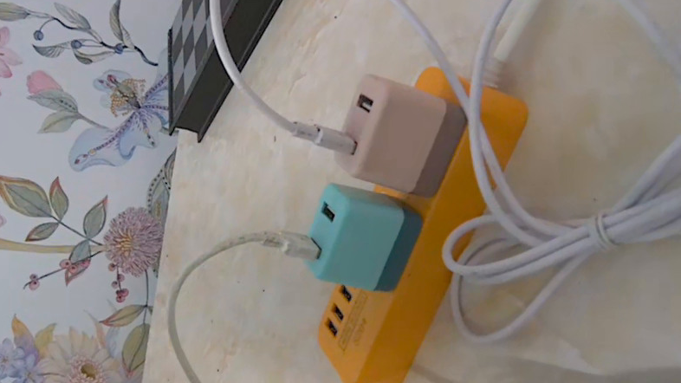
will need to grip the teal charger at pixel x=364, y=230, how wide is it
4.9 cm
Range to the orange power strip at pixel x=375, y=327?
29.9 cm
